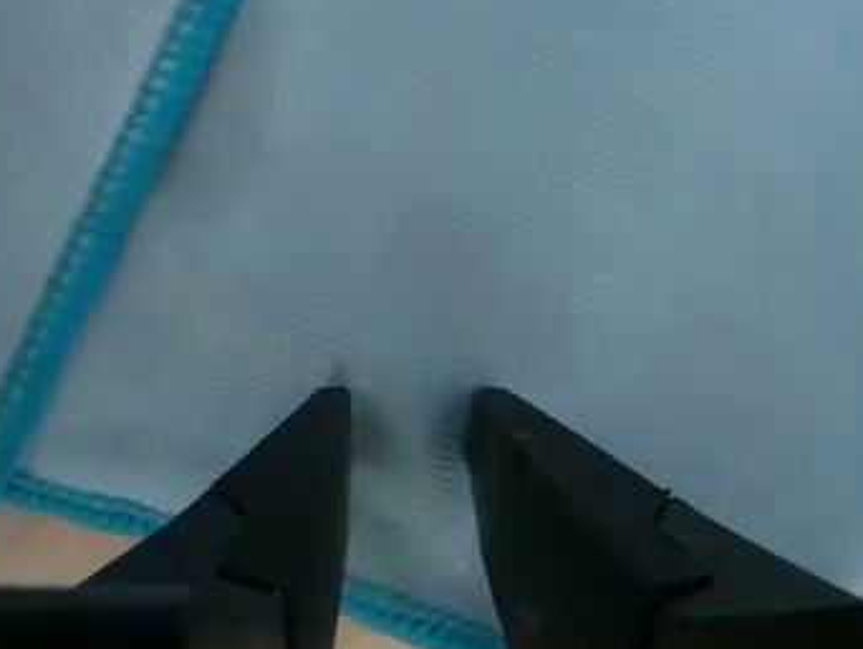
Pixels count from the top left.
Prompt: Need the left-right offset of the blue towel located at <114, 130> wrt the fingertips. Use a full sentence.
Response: The lateral move that lines the hand up with the blue towel located at <114, 130> is 38 mm left.

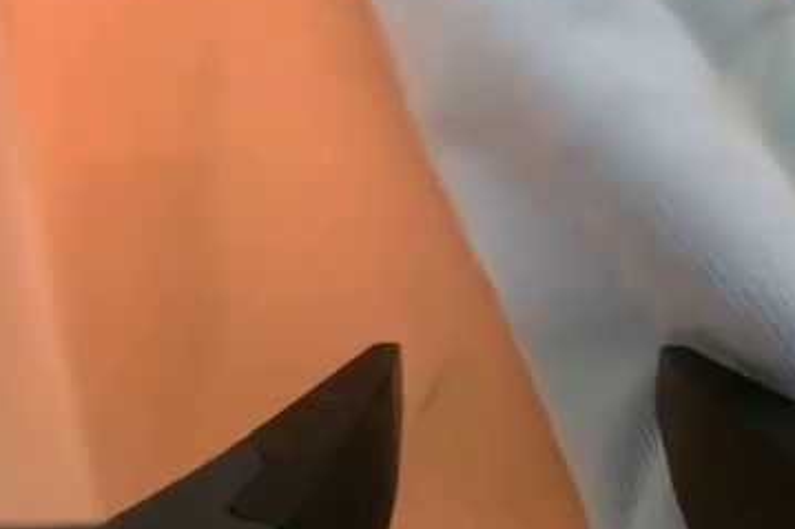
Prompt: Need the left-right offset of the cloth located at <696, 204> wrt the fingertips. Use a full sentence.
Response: The lateral move that lines the hand up with the cloth located at <696, 204> is 18 mm right.

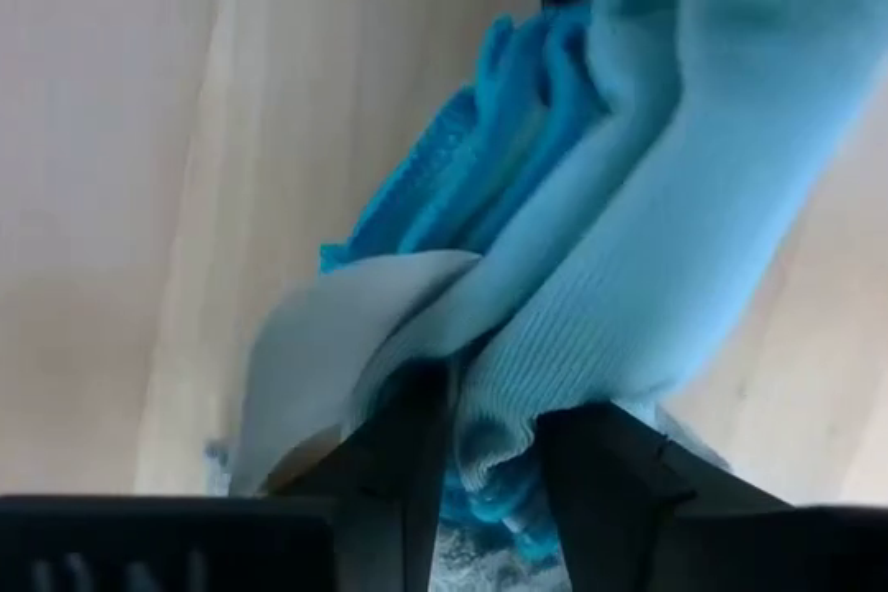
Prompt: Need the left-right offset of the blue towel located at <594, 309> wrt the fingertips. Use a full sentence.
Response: The lateral move that lines the hand up with the blue towel located at <594, 309> is 13 mm right.

